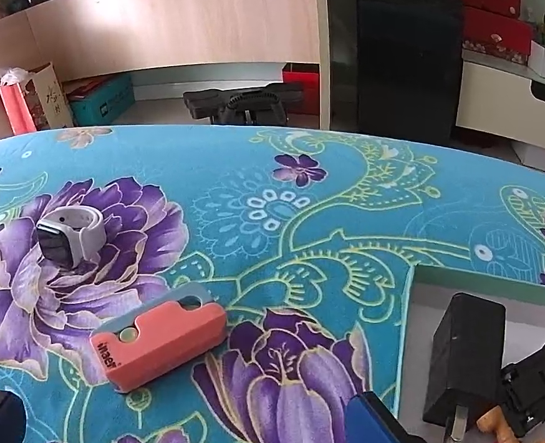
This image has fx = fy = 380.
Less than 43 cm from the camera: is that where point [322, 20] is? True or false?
false
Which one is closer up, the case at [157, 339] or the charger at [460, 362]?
the charger
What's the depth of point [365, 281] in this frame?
approx. 23.0 cm
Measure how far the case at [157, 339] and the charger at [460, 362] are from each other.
approx. 14.4 cm
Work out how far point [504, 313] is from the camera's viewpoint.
approx. 15.9 cm
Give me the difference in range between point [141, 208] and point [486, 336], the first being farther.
approx. 14.0 cm
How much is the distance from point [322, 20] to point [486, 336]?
approx. 82.5 cm
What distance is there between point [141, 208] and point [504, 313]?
approx. 26.1 cm
